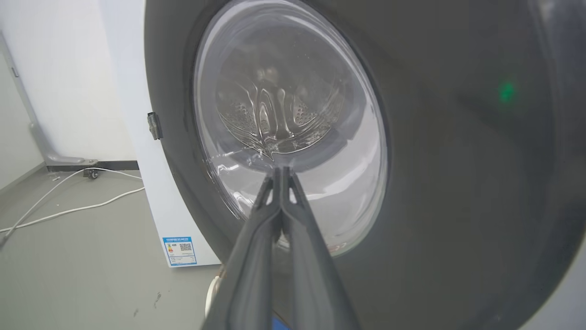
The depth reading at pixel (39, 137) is 92.5 cm.
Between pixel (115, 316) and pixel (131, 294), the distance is 5.8 cm.
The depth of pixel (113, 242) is 71.1 cm.
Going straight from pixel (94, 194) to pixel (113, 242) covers 34.2 cm.
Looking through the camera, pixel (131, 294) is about 56.7 cm away.
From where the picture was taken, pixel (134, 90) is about 38.5 cm away.
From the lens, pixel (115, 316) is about 51.6 cm away.
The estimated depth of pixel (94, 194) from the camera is 91.4 cm.
